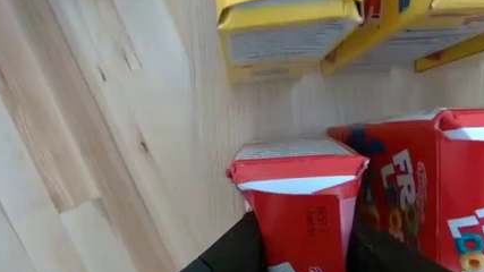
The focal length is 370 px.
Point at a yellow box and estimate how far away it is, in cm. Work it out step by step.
Location: (288, 0)
Edge pixels: (218, 21), (361, 21)
Span in the image = 361 - 218 = 143 px
Physical span ~ 3.9 cm
Depth = focal length * physical span / span in the image = 370 * 3.9 / 143 = 10.1 cm
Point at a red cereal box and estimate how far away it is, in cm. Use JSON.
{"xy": [459, 194], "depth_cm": 10.0}
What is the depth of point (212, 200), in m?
0.363
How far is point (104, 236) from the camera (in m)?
0.357
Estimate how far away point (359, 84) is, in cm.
21.5
